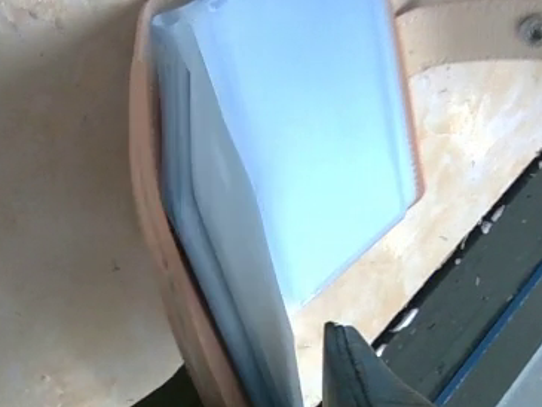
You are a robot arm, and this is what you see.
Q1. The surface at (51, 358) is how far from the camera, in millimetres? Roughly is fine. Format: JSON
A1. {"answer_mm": 152}

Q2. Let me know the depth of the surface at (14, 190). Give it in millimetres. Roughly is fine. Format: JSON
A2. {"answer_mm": 136}

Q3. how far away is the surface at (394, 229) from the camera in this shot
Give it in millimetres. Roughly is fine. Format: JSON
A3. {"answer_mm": 236}

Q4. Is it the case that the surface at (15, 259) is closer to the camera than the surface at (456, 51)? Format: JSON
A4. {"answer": true}

